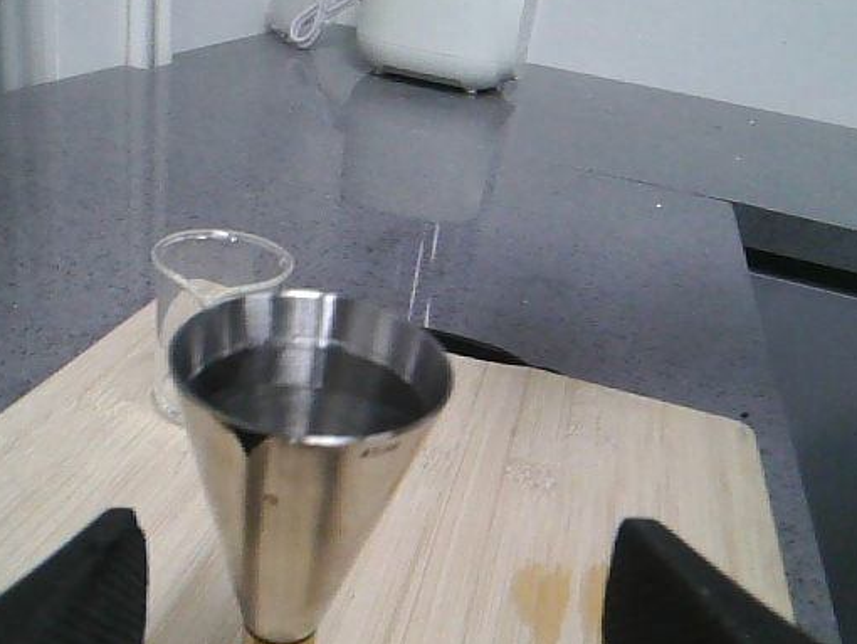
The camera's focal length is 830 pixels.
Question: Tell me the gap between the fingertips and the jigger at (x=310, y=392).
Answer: The fingertips are 1.9 in from the jigger at (x=310, y=392).

